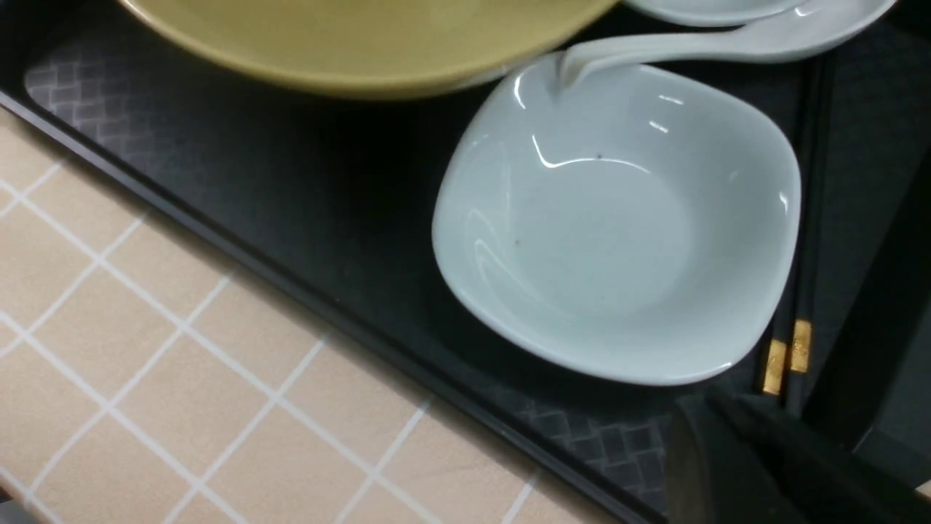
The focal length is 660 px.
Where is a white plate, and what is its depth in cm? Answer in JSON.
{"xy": [615, 215], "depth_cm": 26.3}
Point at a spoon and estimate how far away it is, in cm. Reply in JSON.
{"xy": [803, 31], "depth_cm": 28.3}
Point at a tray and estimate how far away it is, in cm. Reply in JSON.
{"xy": [295, 175], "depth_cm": 27.8}
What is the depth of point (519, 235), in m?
0.258
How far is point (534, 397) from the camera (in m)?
0.240
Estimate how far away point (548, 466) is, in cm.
22.4
